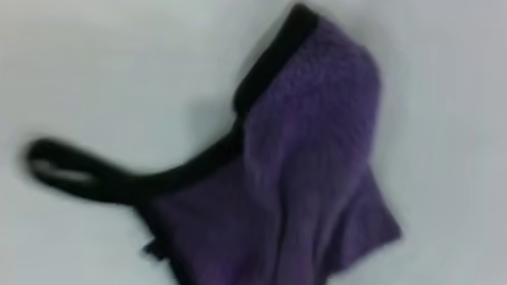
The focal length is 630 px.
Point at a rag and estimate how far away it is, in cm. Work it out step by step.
Position in the image: (299, 207)
Edges: (175, 274), (379, 81)
Size in pixels = √((379 - 175)² + (274 - 81)²) = 281 px
Actual size ≈ 11.2 cm
Distance from the camera = focal length × actual size / size in pixels = 630 × 11.2 / 281 = 25.1 cm
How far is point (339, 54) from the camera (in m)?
0.23
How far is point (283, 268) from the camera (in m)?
0.26
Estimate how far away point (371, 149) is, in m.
0.24
